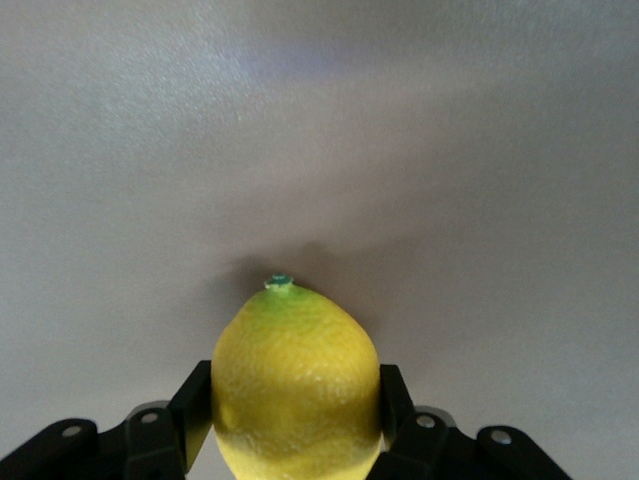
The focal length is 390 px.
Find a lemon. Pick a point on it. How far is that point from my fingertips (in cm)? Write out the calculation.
Where the fingertips would meet: at (298, 390), depth ~ 16.4 cm
Lemon: at (296, 364), depth ~ 12.0 cm
Ahead = object depth - fingertip depth = 12.0 - 16.4 = -4.4 cm
Right of the fingertips ~ 0.2 cm
Down from the fingertips ~ -2.5 cm
Total distance = sqrt(ahead**2 + right**2 + down**2) = sqrt((-4.4)**2 + 0.2**2 + (-2.5)**2) = 5.1 cm
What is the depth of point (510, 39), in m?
0.10
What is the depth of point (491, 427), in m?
0.11
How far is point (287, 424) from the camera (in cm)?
11.7
